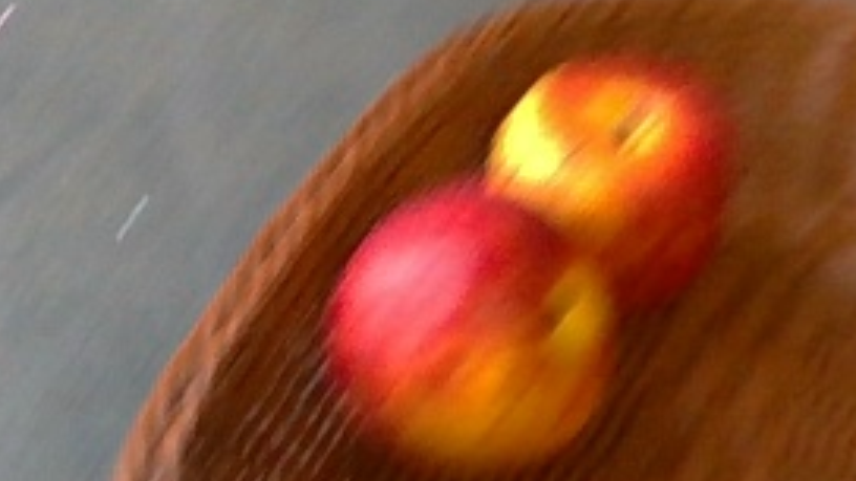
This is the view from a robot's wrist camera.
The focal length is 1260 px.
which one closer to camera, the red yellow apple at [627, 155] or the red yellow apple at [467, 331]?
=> It's the red yellow apple at [467, 331].
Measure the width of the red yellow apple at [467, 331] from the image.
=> The red yellow apple at [467, 331]: about 7 centimetres.
